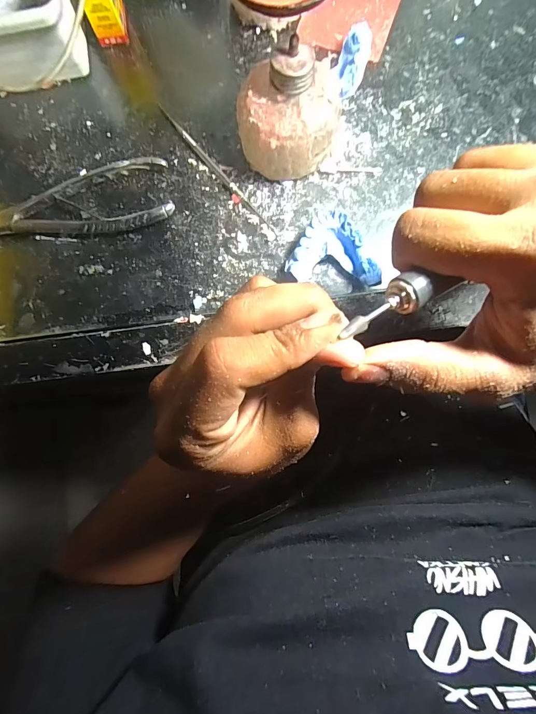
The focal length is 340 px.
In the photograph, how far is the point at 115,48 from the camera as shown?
297 millimetres

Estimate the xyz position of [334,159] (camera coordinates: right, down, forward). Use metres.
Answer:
(0.054, -0.162, 0.281)

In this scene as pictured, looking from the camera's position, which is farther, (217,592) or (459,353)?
(217,592)

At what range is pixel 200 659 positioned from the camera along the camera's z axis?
0.168 m

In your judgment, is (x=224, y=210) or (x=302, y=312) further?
(x=224, y=210)

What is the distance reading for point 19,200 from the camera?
0.938 ft

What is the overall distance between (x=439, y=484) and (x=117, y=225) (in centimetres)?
31.6

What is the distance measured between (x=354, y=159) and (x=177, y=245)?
0.534ft

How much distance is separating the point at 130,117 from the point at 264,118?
13.9 cm

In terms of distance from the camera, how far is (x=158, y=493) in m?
0.305

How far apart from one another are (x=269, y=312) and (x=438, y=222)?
7.3 cm

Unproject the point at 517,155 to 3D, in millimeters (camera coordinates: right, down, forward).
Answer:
(104, -84, 142)

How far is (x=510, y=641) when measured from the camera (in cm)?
17.0

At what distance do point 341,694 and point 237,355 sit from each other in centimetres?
15.9

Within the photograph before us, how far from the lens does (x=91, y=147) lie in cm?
29.2

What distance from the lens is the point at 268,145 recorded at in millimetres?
244

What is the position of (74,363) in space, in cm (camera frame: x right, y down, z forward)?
(-15.4, 0.5, 27.1)

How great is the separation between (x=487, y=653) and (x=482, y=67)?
0.412m

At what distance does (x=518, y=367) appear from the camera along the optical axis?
0.463 feet

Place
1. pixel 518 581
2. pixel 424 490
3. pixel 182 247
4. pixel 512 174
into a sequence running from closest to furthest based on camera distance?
pixel 512 174
pixel 518 581
pixel 424 490
pixel 182 247

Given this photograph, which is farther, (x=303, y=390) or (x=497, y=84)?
(x=497, y=84)

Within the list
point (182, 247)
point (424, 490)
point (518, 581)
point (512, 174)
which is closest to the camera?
point (512, 174)

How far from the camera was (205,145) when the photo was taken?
28.7 cm
